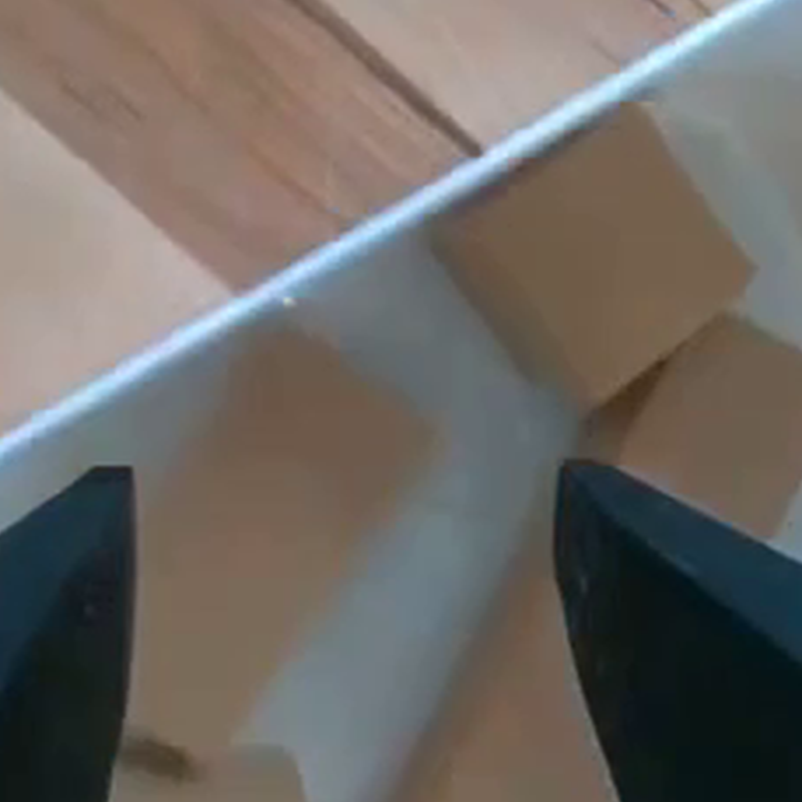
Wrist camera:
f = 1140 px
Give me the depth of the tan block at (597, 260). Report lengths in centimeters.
Roughly 16.7 cm.
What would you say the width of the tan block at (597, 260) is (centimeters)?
Roughly 3.6 cm.
